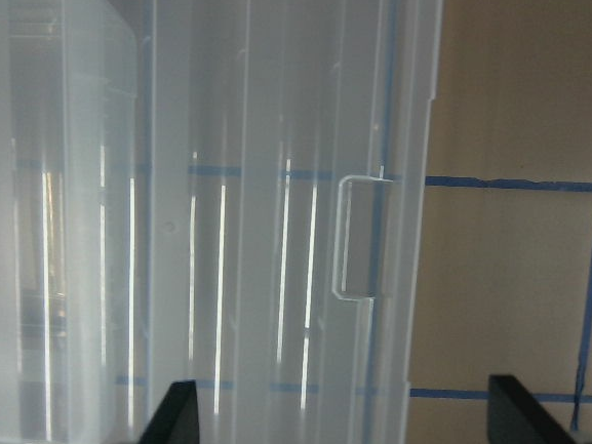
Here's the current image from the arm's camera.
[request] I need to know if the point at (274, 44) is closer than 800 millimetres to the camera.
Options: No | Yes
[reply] Yes
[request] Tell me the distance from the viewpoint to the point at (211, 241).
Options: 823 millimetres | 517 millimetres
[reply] 517 millimetres
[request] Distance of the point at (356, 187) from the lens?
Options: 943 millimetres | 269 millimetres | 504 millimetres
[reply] 504 millimetres
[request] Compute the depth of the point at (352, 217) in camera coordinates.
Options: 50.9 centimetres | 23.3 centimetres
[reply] 50.9 centimetres
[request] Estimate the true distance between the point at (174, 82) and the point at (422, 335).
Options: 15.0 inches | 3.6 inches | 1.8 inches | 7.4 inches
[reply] 15.0 inches
